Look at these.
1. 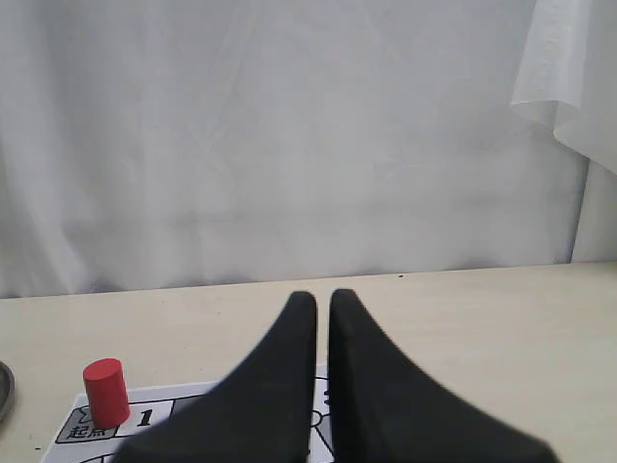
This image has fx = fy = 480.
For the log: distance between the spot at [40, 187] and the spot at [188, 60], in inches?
11.0in
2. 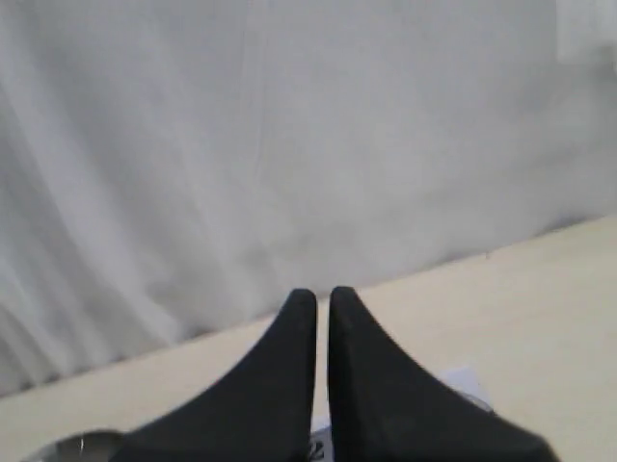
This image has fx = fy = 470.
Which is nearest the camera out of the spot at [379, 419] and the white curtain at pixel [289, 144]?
the spot at [379, 419]
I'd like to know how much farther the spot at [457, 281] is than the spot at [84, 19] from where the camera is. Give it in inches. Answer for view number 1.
4.9in
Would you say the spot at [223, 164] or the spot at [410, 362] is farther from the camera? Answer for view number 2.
the spot at [223, 164]
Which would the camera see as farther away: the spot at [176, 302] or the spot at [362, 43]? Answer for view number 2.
the spot at [176, 302]
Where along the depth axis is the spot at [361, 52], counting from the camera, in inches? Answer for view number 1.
24.6in
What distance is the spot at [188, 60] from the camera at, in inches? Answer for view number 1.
24.4in
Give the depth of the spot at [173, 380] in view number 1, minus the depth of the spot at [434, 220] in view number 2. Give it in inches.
-5.8in
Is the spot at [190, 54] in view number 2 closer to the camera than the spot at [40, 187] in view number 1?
yep
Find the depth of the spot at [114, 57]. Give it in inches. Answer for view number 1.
24.2in
